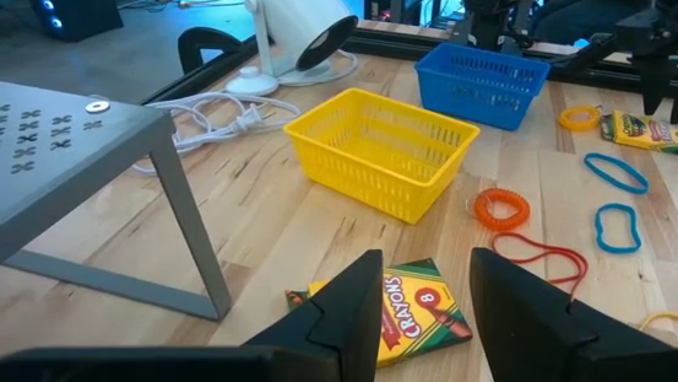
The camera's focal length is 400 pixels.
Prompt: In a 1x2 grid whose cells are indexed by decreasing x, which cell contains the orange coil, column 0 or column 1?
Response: column 0

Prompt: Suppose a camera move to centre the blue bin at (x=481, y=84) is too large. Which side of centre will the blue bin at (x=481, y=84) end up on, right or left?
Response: left

